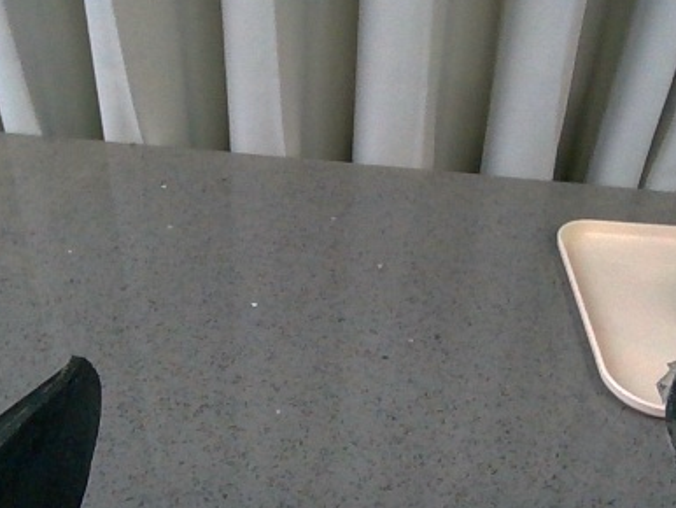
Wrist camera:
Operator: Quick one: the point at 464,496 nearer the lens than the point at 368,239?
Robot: yep
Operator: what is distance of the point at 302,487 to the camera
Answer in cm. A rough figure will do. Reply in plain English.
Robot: From the lens, the point at 302,487 is about 37 centimetres away.
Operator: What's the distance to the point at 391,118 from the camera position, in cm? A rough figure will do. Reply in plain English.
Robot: The distance between the lens and the point at 391,118 is 67 centimetres.
